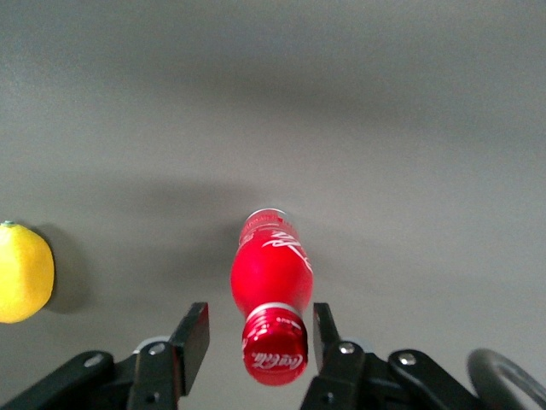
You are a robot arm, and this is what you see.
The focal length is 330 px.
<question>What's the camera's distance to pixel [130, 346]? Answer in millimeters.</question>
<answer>I'd estimate 318 mm.</answer>
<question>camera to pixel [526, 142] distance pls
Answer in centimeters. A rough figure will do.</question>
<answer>The depth is 31 cm.</answer>
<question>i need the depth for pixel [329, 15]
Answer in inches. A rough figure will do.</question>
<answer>It's roughly 11 in from the lens.</answer>
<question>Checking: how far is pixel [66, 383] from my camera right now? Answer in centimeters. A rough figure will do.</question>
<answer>Pixel [66, 383] sits about 9 cm away.</answer>
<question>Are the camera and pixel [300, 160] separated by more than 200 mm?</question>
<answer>Yes.</answer>
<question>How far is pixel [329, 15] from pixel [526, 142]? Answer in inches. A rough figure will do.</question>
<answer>It's about 9 in.</answer>
